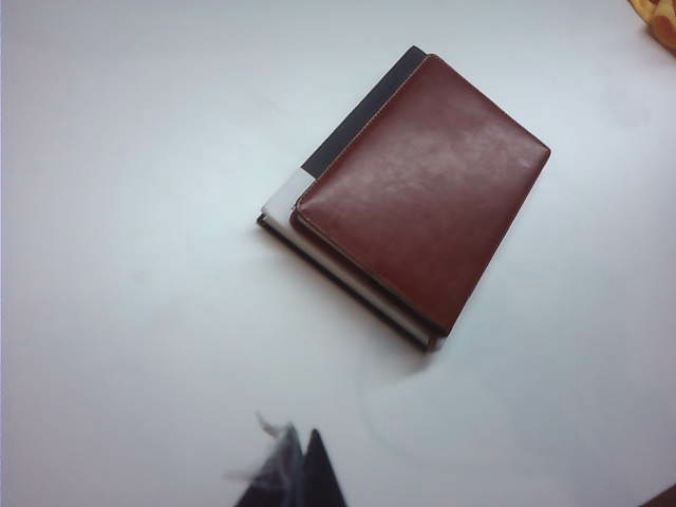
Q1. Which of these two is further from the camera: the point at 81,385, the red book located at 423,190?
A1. The red book located at 423,190.

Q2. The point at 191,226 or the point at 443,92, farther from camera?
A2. The point at 443,92.

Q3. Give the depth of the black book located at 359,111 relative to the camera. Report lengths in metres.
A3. ~0.421 meters.

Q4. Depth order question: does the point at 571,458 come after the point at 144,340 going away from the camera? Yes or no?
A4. Yes.

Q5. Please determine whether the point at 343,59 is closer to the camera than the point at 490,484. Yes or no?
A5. No.

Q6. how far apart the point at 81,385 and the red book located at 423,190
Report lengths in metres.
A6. ~0.278 meters.

